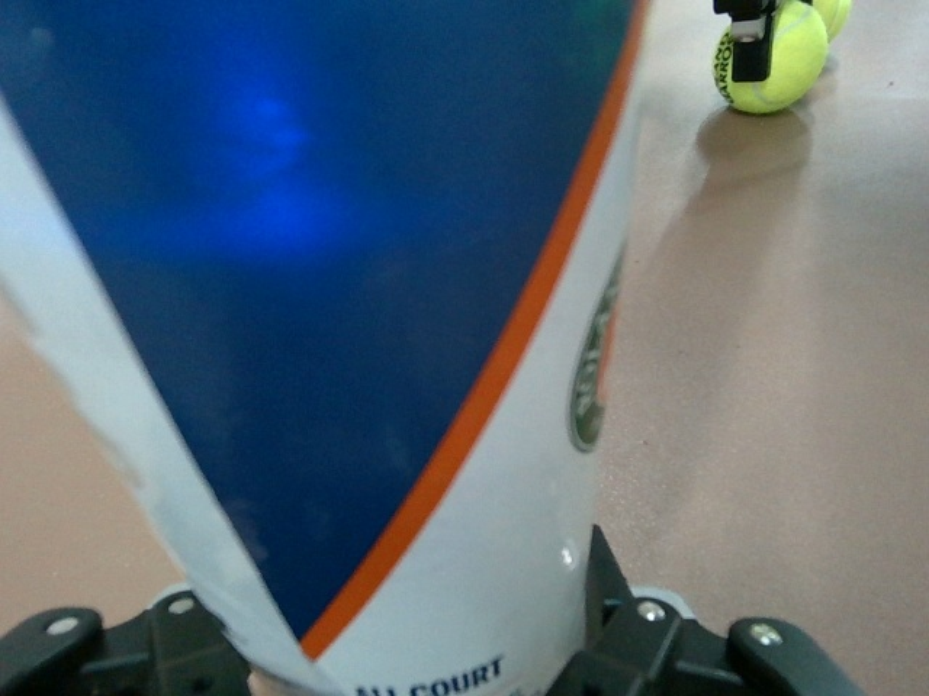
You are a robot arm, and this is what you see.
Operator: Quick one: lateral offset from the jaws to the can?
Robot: 0.5cm left.
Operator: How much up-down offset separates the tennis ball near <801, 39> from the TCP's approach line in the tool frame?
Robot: 24.4cm up.
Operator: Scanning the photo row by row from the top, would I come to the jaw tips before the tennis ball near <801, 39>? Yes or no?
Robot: No.
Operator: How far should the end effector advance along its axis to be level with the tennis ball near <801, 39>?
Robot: 21.0cm.
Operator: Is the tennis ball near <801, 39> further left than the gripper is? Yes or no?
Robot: No.
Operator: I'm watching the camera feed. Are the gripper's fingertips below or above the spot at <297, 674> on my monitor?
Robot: Above.
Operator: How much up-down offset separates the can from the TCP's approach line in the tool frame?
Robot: 8.3cm up.
